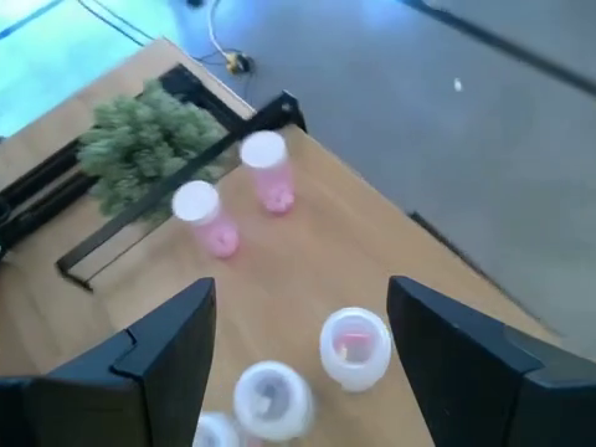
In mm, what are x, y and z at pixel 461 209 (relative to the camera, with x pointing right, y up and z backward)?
(508, 44, -1297)

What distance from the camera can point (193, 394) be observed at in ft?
0.27

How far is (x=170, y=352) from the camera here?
6.8 centimetres

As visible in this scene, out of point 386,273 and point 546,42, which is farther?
point 546,42

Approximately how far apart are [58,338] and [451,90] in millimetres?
1516

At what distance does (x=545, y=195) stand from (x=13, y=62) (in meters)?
2.46

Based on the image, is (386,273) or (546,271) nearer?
(386,273)

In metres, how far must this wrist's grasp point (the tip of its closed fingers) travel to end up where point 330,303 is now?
0.14

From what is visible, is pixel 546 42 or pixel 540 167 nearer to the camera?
pixel 540 167

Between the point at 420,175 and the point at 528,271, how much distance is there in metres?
0.43

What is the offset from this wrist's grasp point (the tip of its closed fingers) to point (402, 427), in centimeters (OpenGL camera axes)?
(5.2, -8.9, -10.5)

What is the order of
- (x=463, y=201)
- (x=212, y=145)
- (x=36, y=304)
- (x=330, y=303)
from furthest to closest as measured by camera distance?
(x=463, y=201), (x=36, y=304), (x=212, y=145), (x=330, y=303)

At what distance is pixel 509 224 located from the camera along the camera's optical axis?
1258mm

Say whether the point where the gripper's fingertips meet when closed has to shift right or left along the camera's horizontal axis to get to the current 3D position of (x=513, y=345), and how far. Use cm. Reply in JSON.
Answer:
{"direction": "right", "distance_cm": 3.3}

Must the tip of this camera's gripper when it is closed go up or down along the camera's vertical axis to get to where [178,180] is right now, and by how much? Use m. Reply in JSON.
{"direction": "up", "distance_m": 0.052}

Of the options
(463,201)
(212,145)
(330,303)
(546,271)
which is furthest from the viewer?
(463,201)

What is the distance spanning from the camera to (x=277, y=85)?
166.6 centimetres

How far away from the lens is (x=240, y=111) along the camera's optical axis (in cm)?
48.1

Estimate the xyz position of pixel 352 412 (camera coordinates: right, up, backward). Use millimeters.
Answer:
(29, -103, -220)

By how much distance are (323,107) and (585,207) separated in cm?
91.5

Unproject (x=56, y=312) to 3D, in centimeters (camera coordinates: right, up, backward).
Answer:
(-26.8, -9.9, -42.6)

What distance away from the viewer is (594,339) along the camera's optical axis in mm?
1092

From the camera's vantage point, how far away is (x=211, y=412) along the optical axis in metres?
0.23

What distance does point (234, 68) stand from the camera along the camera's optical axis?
5.682ft

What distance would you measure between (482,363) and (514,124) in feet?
5.14

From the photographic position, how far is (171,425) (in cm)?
7.0

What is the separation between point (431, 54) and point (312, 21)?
22.02 inches
